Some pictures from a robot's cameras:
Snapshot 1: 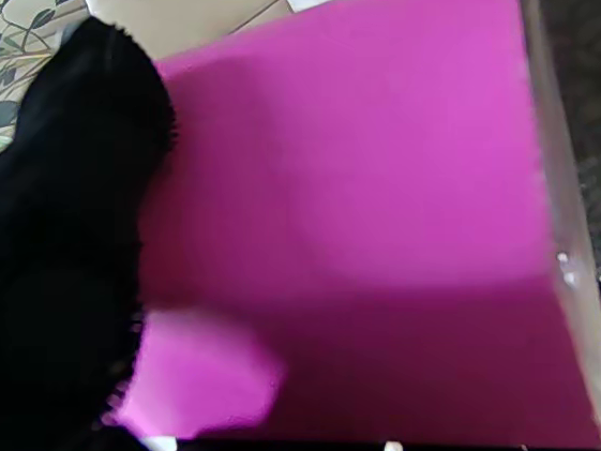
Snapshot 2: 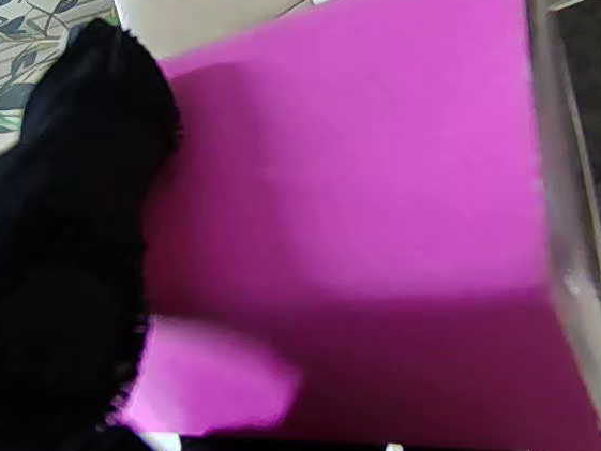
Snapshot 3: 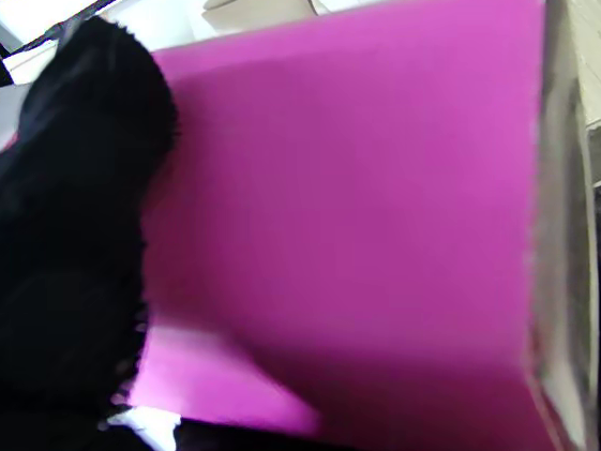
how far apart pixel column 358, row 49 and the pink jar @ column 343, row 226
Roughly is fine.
1 in.
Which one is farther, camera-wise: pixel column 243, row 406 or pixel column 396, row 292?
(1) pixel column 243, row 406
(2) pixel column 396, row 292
1
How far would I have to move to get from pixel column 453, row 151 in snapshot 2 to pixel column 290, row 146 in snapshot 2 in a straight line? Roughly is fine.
1 in.
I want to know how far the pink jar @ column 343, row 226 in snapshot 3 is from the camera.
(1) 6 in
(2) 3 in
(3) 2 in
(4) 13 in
2
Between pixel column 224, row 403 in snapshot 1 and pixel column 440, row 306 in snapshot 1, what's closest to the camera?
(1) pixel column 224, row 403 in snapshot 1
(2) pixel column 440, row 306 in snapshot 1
2
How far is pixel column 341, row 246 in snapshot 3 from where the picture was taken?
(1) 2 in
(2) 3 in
2
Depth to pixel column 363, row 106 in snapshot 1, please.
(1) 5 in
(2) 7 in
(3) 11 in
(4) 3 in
4
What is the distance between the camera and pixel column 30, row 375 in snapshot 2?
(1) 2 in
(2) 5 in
1
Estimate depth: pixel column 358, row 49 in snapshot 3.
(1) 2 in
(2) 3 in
2
